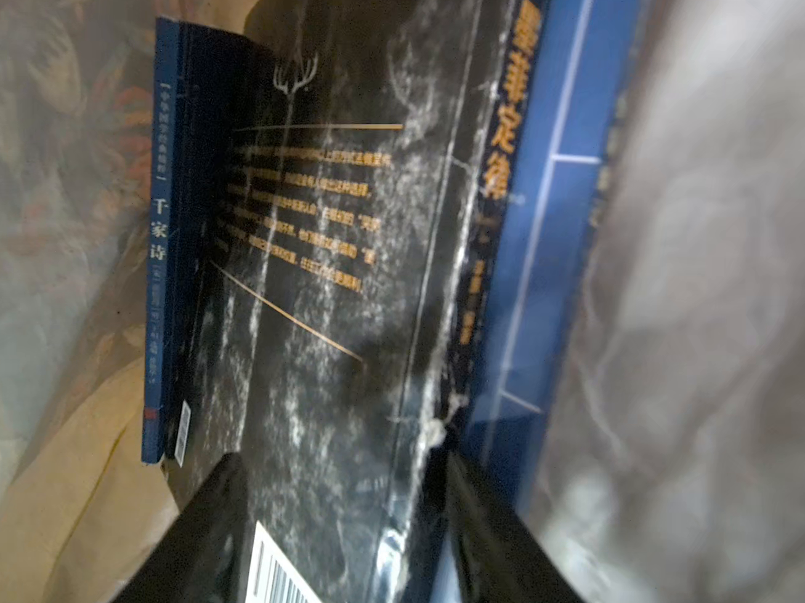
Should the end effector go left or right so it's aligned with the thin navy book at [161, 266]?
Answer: I'd say left.
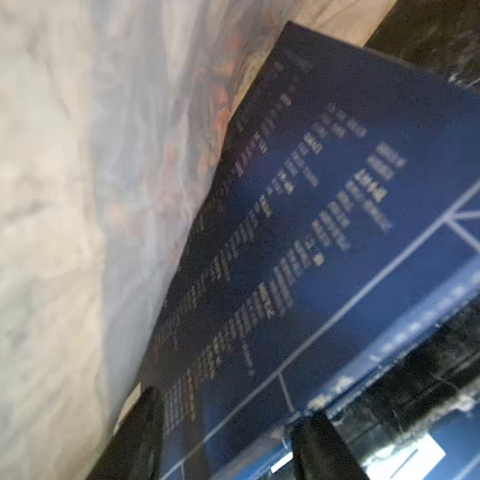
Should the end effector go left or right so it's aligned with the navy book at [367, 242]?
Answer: I'd say right.
